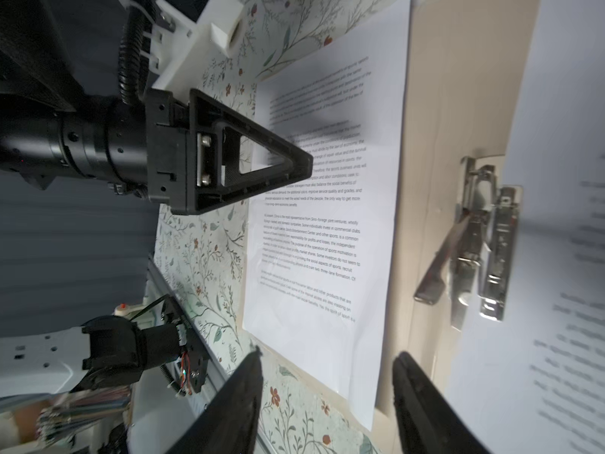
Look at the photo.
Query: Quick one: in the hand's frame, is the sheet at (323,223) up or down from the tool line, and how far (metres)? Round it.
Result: down: 0.02 m
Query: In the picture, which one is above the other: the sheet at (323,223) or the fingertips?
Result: the sheet at (323,223)
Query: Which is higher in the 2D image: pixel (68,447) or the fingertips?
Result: the fingertips
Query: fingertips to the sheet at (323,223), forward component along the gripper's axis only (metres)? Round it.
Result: roughly 0.15 m
